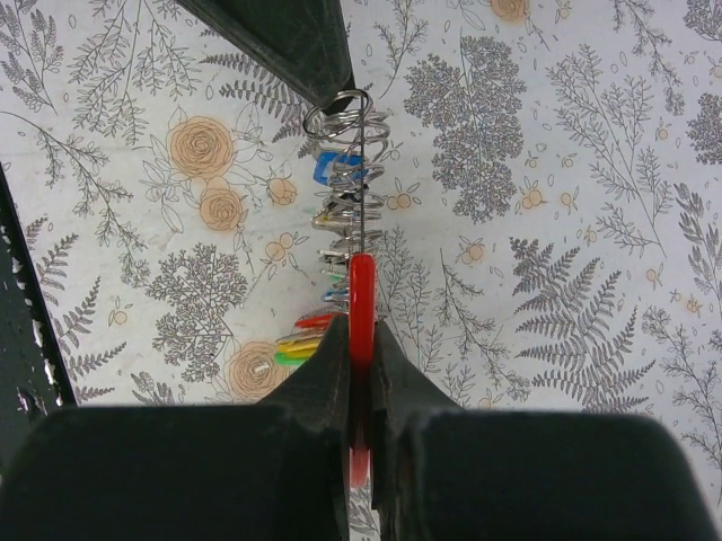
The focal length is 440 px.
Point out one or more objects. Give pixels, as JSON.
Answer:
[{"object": "red grip", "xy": [361, 299]}]

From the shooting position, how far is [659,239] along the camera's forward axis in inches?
12.86

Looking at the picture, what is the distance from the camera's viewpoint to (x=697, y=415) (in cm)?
32.9

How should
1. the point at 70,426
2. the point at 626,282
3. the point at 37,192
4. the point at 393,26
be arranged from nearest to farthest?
the point at 70,426 → the point at 37,192 → the point at 393,26 → the point at 626,282

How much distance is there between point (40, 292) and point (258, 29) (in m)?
0.236

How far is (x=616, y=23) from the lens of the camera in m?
0.325

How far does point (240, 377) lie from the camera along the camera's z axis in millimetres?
278

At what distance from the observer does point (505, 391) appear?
1.001 feet

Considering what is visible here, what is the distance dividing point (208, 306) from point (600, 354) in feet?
0.900

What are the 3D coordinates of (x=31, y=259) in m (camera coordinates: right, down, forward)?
(-0.199, -0.009, 0.260)

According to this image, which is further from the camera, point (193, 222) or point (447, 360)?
point (447, 360)

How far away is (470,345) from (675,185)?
0.201 meters

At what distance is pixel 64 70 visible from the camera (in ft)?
0.870

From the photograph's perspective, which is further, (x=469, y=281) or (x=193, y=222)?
(x=469, y=281)

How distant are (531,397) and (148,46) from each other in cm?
34.2

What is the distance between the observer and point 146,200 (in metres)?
0.271

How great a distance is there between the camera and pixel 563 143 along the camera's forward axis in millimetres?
316

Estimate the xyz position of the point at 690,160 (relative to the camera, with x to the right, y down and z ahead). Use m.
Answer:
(0.248, -0.088, 0.333)
